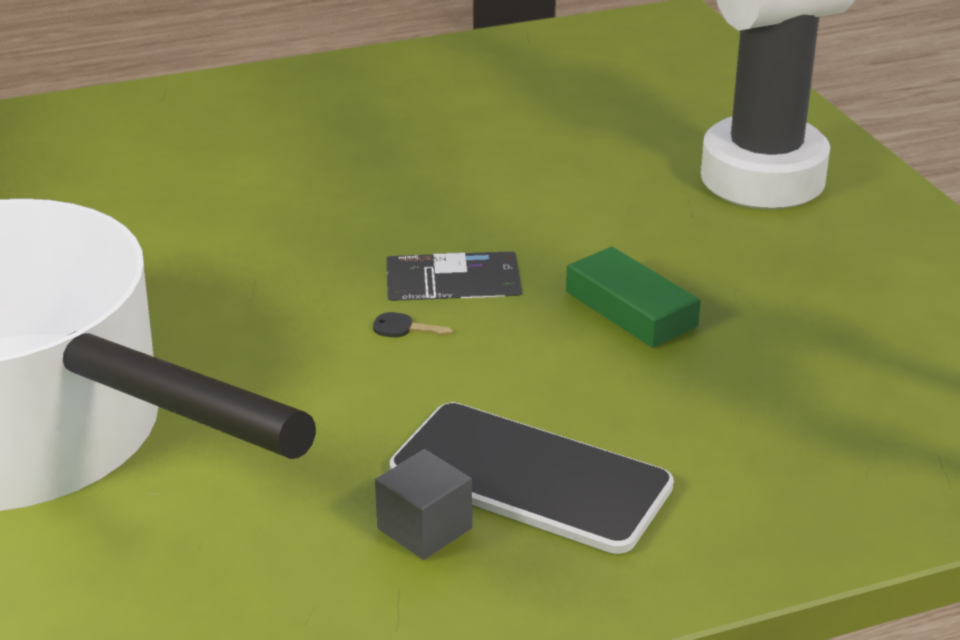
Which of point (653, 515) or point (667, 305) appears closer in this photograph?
point (653, 515)

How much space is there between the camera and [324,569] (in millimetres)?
798

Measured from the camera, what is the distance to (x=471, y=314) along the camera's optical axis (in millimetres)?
992

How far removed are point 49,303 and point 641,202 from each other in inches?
16.15

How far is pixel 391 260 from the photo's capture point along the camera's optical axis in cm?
104.5

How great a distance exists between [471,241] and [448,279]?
0.169 feet

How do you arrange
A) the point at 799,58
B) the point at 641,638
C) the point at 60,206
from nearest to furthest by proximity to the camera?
the point at 641,638 → the point at 60,206 → the point at 799,58

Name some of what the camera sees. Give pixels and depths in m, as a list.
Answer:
- phone (545,477): 0.845 m
- card (453,276): 1.028 m

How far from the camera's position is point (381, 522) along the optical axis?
0.816 m

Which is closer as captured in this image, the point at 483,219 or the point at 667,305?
the point at 667,305

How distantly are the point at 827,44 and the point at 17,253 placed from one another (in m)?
2.740

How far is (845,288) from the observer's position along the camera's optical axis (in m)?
1.016

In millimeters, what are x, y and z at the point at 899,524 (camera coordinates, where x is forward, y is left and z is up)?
(824, -218, -106)

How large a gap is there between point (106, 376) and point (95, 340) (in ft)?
0.086

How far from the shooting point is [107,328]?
822mm

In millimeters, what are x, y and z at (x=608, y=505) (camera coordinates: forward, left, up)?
(825, -67, -97)

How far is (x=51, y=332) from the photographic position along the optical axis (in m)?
0.967

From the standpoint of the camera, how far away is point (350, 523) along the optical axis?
0.827 m
